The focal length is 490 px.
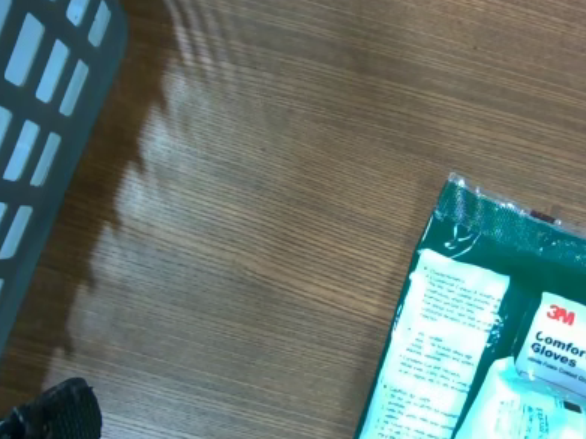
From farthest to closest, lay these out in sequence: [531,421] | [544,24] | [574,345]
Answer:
[544,24], [574,345], [531,421]

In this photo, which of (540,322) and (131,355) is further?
(131,355)

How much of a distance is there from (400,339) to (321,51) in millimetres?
175

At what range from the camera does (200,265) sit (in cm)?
28.8

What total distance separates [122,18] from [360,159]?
0.152m

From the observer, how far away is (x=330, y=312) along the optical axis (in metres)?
0.279

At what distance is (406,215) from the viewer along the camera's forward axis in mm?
280

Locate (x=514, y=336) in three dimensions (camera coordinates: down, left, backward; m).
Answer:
(0.065, -0.122, -0.254)

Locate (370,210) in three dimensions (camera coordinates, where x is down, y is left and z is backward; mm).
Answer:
(-5, -46, -282)

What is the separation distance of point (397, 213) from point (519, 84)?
10.9cm

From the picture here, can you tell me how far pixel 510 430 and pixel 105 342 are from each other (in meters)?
0.223

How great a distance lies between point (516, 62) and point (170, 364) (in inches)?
10.69

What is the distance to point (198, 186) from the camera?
0.293 m

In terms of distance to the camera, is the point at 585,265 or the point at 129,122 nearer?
the point at 585,265

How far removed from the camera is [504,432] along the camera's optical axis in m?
0.218

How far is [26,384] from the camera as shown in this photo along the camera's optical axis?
11.47 inches

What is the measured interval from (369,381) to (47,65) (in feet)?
0.730

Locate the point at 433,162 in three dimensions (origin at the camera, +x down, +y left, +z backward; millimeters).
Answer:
(-34, -84, -282)

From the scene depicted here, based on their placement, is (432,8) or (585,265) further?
(432,8)

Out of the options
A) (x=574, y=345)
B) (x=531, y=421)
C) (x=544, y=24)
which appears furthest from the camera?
(x=544, y=24)

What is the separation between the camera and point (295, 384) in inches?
10.91

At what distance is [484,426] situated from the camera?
0.227m

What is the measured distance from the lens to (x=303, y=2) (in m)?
0.298
